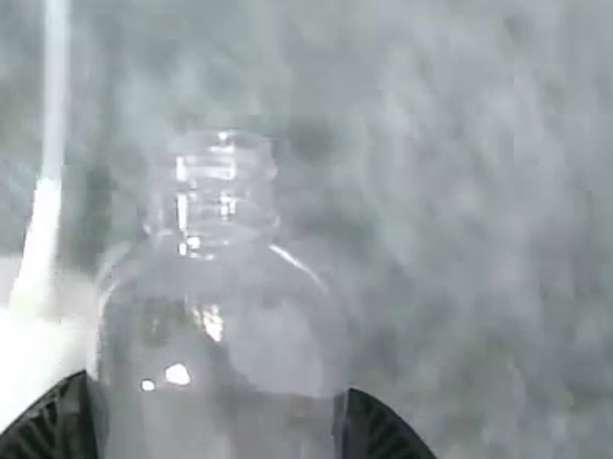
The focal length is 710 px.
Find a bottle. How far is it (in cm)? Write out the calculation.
Pixel: (217, 365)
Edge pixels: (91, 400), (345, 400)
Size in the image = 345 - 91 = 254 px
Actual size ≈ 4.6 cm
Depth = focal length · actual size / size in the image = 710 · 4.6 / 254 = 12.9 cm
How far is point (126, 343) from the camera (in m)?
0.126
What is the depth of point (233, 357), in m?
0.126
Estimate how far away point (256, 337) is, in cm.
12.4
